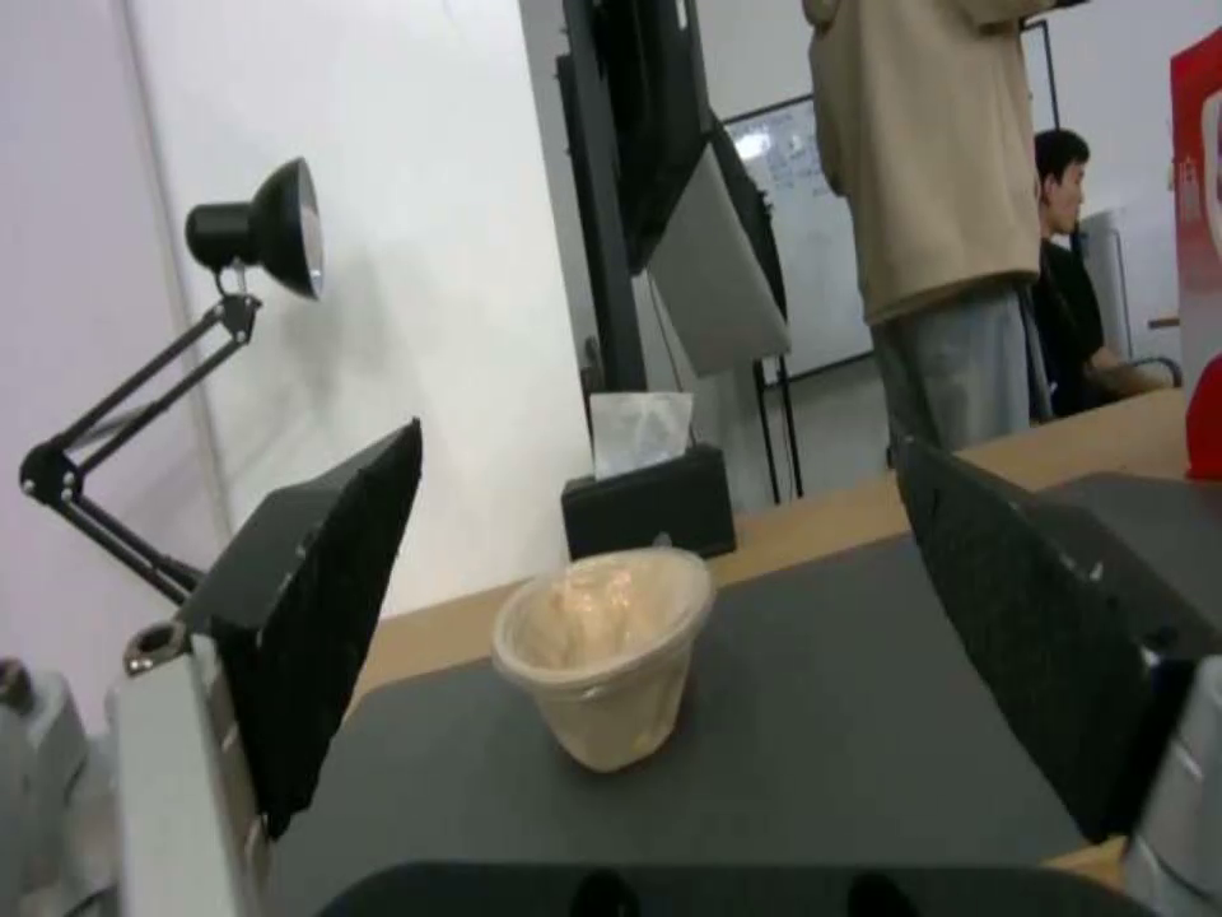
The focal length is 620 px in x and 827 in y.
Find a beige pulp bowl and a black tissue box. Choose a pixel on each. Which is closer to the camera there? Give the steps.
Beige pulp bowl: pixel (596, 634), depth ≈ 48.5 cm
Black tissue box: pixel (676, 498), depth ≈ 72.8 cm
Depths: 48.5 < 72.8
Closer: beige pulp bowl
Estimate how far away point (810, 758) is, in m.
0.37
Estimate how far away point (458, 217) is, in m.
0.93
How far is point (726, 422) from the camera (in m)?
3.18
